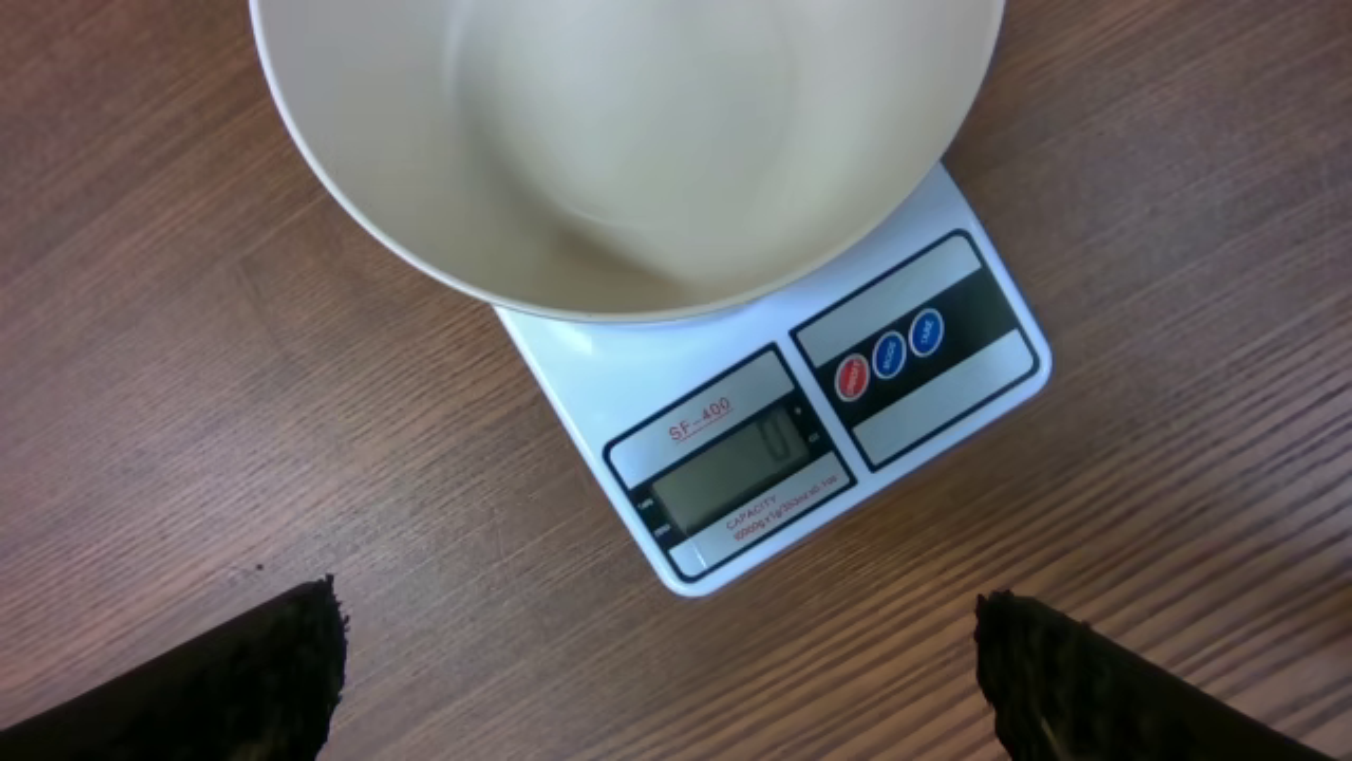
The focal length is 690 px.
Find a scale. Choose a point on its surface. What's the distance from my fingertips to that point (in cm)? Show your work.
Where the fingertips would meet: pixel (669, 625), depth ≈ 9.5 cm
Scale: pixel (748, 415), depth ≈ 22.8 cm
Ahead = object depth − fingertip depth = 22.8 − 9.5 = 13.3 cm
Right of the fingertips ≈ 2.5 cm
Down from the fingertips ≈ -2.3 cm
Distance = √(ahead² + right² + down²) = √(13.3² + 2.5² + (-2.3)²) = 13.7 cm
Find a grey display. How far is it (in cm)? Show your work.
Location: (757, 455)
Edges: (668, 510), (797, 431)
Size in the image = √((797 − 668)² + (510 − 431)²) = 151 px
Actual size ≈ 5.1 cm
Depth = focal length × actual size / size in the image = 690 × 5.1 / 151 = 23.3 cm
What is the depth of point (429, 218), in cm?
17.3
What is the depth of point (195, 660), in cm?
6.9
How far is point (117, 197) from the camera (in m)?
0.259
